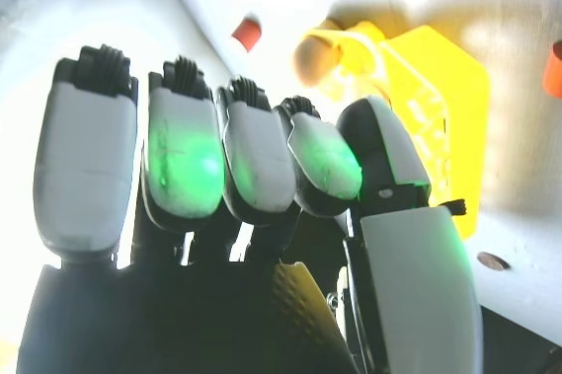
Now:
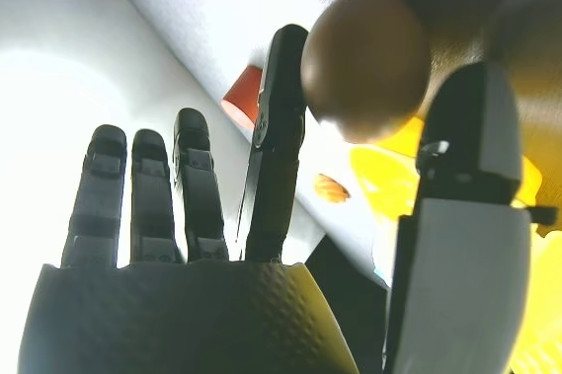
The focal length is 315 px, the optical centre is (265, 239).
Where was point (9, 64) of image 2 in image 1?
[103, 36]
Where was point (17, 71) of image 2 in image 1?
[108, 40]
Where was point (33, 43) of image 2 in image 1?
[118, 24]
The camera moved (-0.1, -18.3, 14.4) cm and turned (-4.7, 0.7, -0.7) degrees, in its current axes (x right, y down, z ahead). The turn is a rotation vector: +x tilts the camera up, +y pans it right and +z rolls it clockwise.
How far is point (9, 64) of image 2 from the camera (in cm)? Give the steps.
Match in image 1: (103, 36)
Lens distortion: too large to triangulate
Depth ~ 28.9 cm
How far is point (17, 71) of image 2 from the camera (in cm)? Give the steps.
Match in image 1: (108, 40)
Lens distortion: too large to triangulate
Depth ~ 29.2 cm
